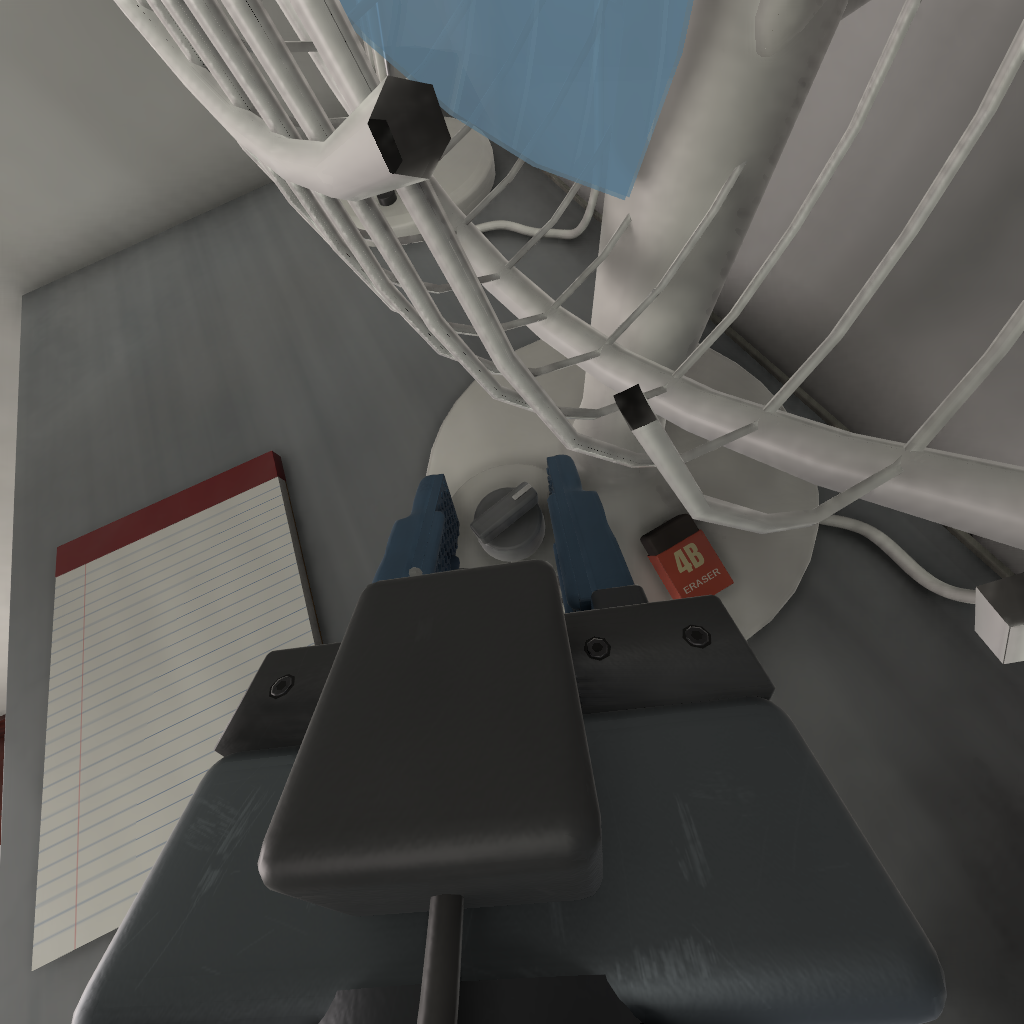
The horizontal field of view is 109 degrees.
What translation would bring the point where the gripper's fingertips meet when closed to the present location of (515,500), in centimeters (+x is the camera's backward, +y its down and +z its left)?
(1.2, 0.4, -0.6)

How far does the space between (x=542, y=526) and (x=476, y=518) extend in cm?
3.0

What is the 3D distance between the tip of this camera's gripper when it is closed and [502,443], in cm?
4.9

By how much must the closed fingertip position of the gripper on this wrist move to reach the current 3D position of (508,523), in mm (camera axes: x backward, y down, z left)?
(9, 13, -4)

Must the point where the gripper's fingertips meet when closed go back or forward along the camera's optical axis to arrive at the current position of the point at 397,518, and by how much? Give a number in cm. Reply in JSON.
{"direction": "forward", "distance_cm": 6.2}

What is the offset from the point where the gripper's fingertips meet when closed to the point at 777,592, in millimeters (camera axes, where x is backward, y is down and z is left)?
(-8, 45, -127)

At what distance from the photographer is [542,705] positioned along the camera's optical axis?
38mm

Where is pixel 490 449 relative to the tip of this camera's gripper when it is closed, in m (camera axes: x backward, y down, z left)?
(-0.041, -0.026, 0.007)

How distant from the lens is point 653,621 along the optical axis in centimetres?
6.9

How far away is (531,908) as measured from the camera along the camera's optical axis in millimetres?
41

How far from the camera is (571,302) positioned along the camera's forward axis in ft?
0.88

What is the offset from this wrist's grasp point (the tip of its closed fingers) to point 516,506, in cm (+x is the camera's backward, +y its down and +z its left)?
(1.2, 0.6, -0.7)

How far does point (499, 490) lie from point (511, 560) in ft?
0.10

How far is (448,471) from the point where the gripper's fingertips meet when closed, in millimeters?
59

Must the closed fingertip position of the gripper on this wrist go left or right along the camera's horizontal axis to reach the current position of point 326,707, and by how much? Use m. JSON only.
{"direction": "left", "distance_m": 0.017}

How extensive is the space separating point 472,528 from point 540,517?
0.098 ft

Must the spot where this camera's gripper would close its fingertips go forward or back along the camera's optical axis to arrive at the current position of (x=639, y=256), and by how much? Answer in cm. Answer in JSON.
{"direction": "back", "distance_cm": 7.8}

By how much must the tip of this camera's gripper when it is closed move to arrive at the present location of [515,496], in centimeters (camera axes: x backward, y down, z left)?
(1.2, 0.2, -0.6)

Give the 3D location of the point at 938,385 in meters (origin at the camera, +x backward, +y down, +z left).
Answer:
(-0.160, -0.056, -0.188)

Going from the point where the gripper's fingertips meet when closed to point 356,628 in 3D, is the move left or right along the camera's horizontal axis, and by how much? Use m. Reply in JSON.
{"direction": "left", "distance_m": 0.017}
